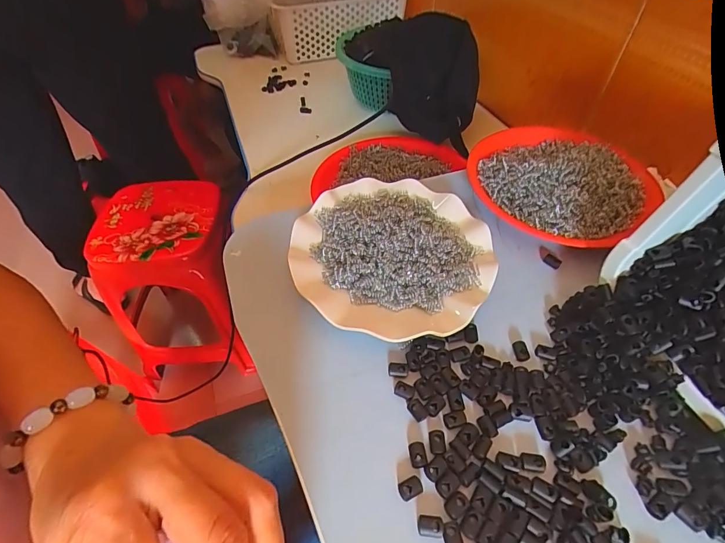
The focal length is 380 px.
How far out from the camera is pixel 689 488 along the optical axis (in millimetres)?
252

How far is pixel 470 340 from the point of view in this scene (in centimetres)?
31.8

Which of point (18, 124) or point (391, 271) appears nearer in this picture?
point (391, 271)

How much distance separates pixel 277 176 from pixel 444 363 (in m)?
0.37

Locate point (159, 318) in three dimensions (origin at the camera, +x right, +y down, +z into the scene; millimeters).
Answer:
(-623, 144, 1166)

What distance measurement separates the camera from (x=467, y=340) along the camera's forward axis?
31.7cm

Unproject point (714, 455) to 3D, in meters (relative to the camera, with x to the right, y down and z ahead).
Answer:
(0.231, 0.121, 0.256)

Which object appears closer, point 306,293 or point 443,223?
point 306,293

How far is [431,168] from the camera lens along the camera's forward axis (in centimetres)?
53.7

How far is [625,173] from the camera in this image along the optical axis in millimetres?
397

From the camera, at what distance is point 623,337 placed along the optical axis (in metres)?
0.30

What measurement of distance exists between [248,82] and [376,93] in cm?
24.9

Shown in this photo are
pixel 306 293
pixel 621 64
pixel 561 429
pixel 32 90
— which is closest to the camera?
pixel 561 429

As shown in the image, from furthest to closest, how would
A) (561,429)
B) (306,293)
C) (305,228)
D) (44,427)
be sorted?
(305,228) → (306,293) → (561,429) → (44,427)

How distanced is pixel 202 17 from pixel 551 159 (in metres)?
0.68

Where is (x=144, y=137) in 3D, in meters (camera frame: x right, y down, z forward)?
(-0.614, -0.379, 1.065)

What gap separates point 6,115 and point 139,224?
42.1 cm

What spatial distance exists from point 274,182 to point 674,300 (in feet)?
1.57

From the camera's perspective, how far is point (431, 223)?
1.197 feet

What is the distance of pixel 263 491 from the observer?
0.17m

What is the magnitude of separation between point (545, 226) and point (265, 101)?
55.1 cm

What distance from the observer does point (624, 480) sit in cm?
25.7

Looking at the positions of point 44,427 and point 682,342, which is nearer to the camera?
point 44,427
